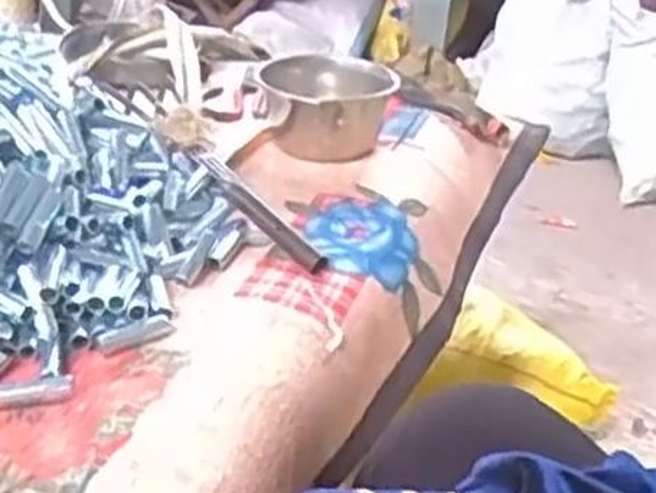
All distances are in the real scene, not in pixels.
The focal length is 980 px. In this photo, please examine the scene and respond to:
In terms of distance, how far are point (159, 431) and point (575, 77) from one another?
203.4 centimetres

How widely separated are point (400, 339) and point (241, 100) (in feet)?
1.199

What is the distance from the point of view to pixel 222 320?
586 millimetres

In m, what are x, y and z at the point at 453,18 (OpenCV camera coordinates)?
(0.358, -0.652, 2.776)

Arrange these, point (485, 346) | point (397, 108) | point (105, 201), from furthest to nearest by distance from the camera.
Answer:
point (485, 346) > point (397, 108) > point (105, 201)

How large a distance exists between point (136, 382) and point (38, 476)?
83mm

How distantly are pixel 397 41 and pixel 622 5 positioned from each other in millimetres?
620

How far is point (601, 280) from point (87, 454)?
4.852 feet

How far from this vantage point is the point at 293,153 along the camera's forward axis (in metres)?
0.842

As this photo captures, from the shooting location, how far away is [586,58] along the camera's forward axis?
230.3 centimetres

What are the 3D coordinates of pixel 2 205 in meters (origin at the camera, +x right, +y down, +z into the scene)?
(-0.193, -0.024, 0.581)

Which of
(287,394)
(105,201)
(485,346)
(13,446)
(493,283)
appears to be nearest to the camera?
(13,446)

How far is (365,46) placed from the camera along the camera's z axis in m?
2.781

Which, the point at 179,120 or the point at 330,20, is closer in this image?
the point at 179,120

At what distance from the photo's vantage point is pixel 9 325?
21.75 inches

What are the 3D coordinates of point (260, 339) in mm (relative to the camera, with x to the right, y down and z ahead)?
(-40, 54, 573)

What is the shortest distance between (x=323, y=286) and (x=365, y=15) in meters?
2.195

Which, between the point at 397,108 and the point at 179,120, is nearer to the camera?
the point at 179,120

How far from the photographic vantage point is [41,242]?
1.911ft

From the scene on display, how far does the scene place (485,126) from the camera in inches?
38.05

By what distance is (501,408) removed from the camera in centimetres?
54.6

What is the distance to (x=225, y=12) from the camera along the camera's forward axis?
2.667 meters

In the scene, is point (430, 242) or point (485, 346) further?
point (485, 346)
